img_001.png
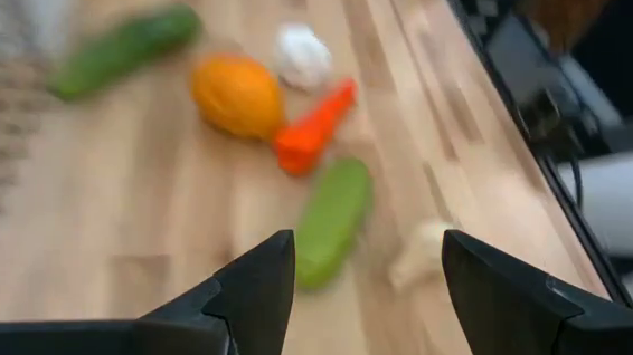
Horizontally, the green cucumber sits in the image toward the left.
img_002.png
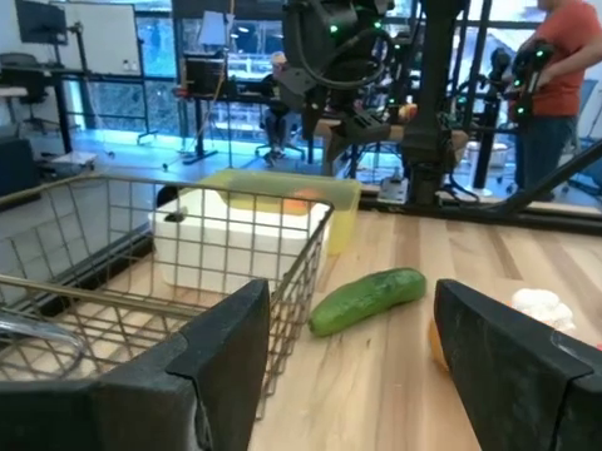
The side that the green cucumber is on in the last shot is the right.
